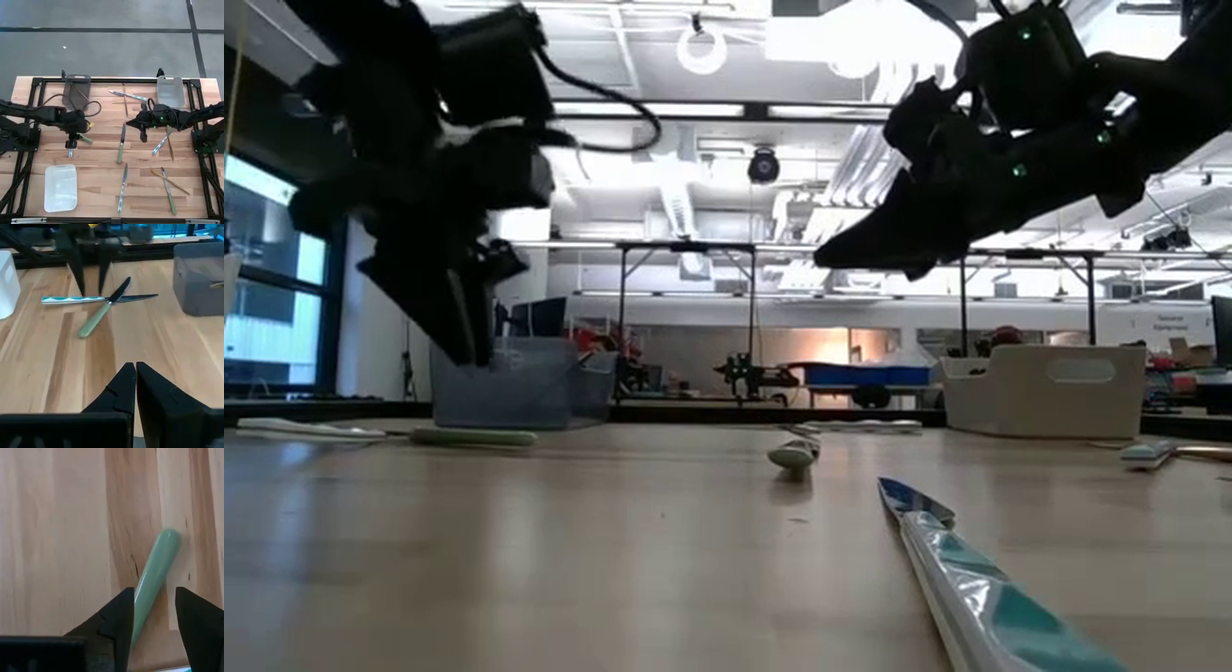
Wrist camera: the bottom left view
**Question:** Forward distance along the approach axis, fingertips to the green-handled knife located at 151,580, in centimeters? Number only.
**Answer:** 4.4

